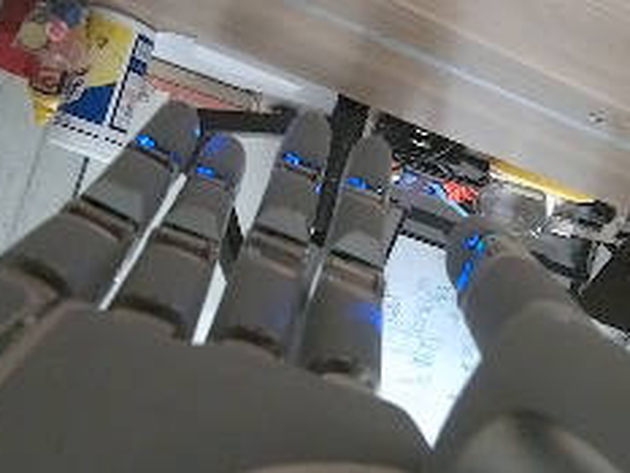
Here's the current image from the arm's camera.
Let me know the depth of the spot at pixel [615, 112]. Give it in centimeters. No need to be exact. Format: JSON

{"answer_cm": 45}

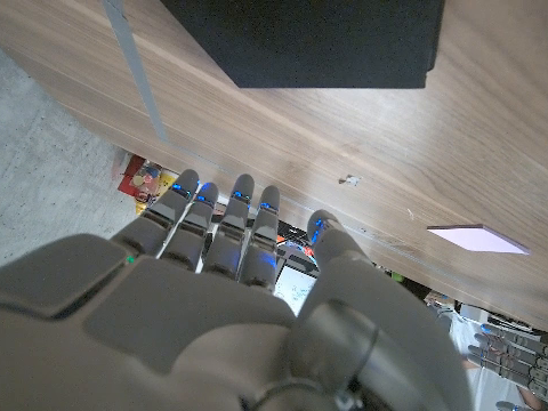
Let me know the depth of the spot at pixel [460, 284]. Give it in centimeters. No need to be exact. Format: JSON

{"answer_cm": 65}

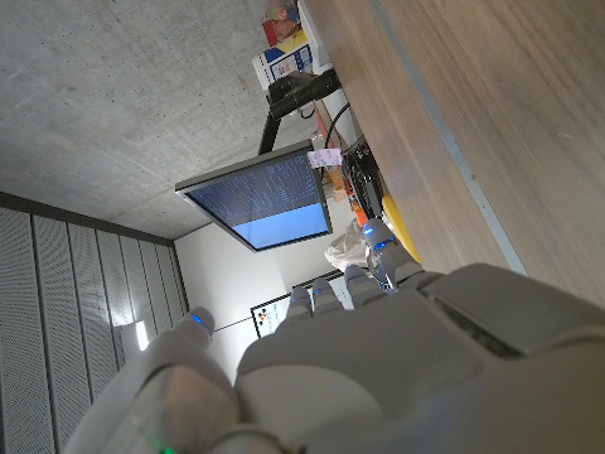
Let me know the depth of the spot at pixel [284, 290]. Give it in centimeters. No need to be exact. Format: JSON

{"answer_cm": 232}

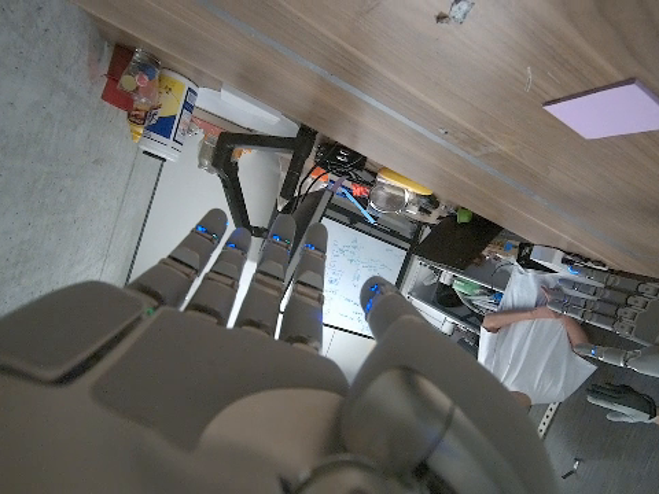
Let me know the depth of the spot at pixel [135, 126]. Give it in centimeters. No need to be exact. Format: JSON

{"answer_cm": 103}

